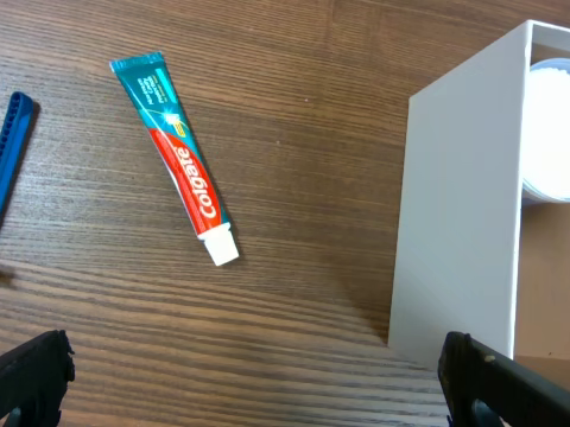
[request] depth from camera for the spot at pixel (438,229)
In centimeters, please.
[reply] About 24.5 cm.
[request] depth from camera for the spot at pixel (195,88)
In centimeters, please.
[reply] About 25.7 cm.
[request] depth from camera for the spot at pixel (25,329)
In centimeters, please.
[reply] About 22.0 cm.
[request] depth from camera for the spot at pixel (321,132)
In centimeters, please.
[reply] About 27.6 cm.
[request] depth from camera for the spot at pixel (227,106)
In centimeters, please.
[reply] About 26.1 cm.
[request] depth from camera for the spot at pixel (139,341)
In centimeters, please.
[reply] About 23.6 cm.
